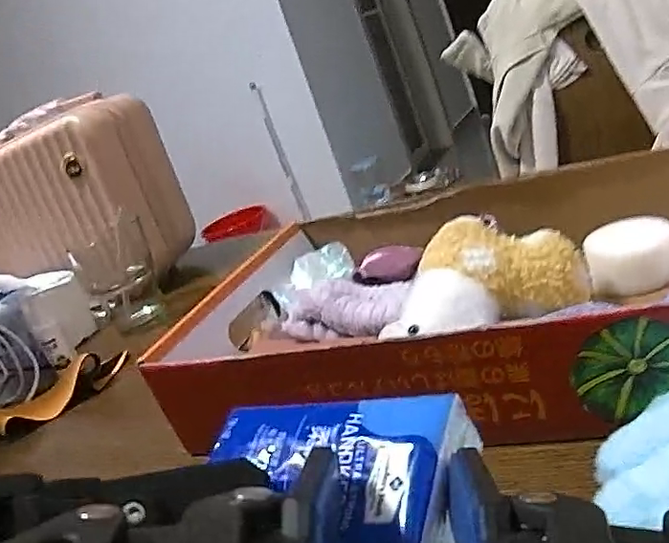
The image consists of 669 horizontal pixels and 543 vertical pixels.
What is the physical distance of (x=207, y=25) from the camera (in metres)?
2.974

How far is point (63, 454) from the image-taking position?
0.514 metres

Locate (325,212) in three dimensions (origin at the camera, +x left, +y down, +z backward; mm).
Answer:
(40, -263, -3188)

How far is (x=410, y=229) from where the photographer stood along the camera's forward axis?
21.61 inches

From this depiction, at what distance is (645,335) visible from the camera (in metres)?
0.280

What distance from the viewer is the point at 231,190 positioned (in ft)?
10.834

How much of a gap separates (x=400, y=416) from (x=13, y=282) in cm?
67.9

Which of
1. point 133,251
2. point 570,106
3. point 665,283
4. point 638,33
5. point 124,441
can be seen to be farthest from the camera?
point 570,106

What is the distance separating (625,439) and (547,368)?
53mm

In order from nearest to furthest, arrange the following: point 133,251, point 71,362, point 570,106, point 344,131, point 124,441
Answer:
point 124,441 → point 71,362 → point 133,251 → point 570,106 → point 344,131

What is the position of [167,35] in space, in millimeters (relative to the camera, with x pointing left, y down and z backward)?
(773, -1071, -3065)

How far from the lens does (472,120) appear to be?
4742mm

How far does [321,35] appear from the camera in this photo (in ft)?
10.286

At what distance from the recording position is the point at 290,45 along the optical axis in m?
2.892

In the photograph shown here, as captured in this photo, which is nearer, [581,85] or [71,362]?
[71,362]

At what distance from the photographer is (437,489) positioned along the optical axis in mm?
134

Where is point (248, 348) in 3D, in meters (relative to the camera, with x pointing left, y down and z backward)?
(0.060, 0.053, -0.488)

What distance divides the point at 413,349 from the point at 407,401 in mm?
181

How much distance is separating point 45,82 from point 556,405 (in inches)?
144.59

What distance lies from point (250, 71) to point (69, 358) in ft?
8.295

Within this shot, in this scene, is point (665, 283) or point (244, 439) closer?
point (244, 439)

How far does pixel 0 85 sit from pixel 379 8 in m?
2.196

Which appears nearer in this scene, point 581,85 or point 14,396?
point 14,396
